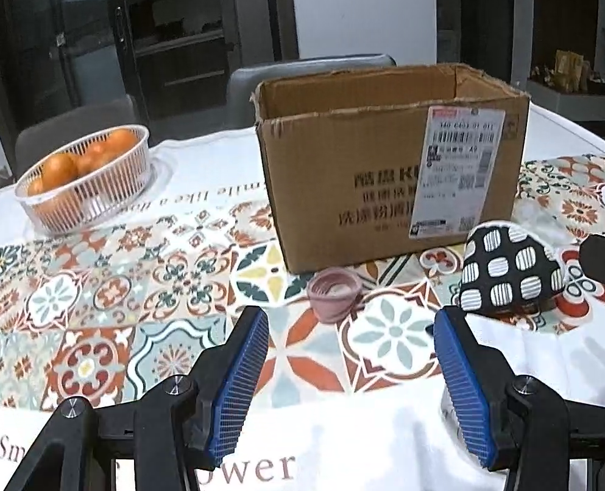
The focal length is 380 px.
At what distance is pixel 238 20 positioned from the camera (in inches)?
55.96

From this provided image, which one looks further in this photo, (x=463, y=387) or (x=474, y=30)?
(x=474, y=30)

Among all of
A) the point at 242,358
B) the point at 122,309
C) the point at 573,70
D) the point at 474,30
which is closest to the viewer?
the point at 242,358

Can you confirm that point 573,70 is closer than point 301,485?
No

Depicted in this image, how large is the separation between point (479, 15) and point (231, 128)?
3063 millimetres

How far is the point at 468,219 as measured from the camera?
12.93 inches

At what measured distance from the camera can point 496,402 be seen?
6.8 centimetres

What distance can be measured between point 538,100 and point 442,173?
8.060 ft

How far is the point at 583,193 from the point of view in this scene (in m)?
0.385

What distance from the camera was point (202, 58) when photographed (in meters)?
2.967

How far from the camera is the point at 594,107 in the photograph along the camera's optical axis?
1826mm

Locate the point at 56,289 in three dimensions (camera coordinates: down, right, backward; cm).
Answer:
(5.8, -29.8, -37.8)

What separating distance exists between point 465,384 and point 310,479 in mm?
166

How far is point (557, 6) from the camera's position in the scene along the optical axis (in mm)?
1748

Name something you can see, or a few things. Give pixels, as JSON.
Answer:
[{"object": "pink rolled band", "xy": [334, 289]}]

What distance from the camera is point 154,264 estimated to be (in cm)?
39.3

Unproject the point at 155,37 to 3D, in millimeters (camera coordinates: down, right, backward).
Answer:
(-1941, -1484, -3001)

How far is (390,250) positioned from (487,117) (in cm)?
14.9
